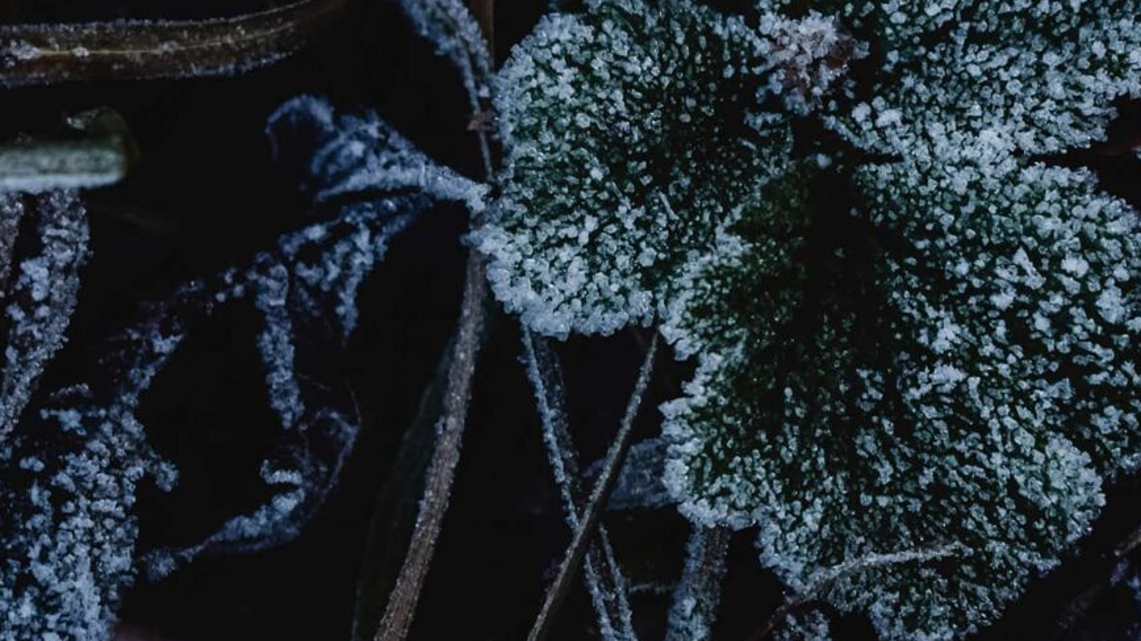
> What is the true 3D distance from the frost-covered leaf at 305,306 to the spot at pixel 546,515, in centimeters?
1.8
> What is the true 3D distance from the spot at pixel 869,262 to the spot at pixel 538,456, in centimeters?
2.2
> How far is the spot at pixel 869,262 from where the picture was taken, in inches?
3.2
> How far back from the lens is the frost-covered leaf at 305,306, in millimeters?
86
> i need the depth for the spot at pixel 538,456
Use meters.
0.087
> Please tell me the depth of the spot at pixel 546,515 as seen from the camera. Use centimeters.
8.7
